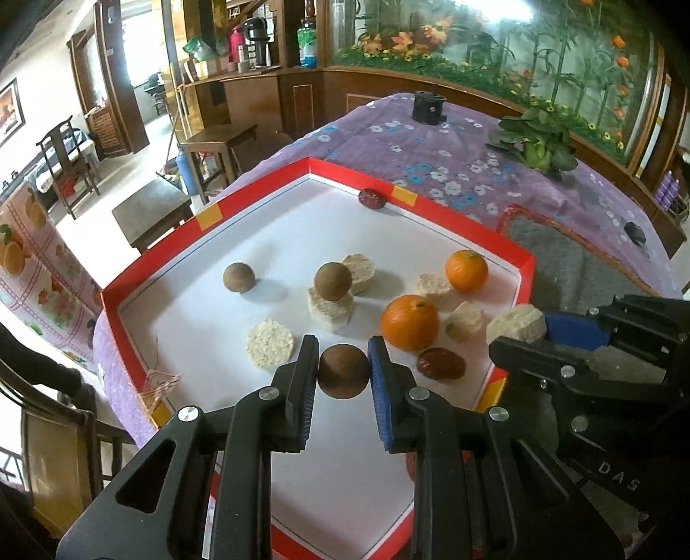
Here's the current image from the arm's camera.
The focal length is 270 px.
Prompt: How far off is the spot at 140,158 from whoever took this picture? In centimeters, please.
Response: That's 219.9 centimeters.

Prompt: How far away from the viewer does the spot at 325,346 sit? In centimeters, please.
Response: 16.4 centimeters from the camera.

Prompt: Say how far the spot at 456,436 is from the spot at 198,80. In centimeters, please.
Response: It comes to 210.2 centimeters.

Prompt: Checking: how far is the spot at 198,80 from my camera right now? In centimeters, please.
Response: Roughly 122.7 centimeters.

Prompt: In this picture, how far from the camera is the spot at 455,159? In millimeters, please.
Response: I'd estimate 355 millimeters.

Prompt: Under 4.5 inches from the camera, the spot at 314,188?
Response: No.

